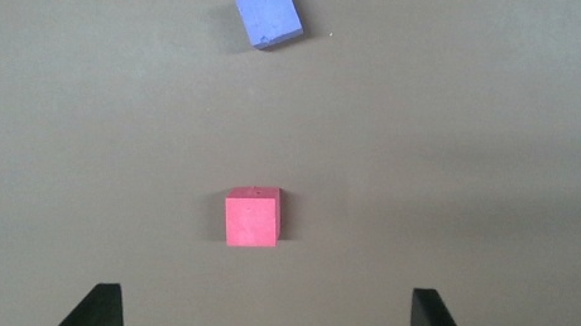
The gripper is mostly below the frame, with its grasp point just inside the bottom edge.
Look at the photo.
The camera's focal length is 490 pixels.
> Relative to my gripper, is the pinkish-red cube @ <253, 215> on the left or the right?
Left.
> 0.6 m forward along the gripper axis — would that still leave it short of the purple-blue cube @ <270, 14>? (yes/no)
No.
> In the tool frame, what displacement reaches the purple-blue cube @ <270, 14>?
Left by 0.8 in, up by 6.3 in, forward by 16.1 in.
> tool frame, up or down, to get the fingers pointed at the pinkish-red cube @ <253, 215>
Down.
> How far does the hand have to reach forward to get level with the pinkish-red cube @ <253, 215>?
Approximately 16.2 in.
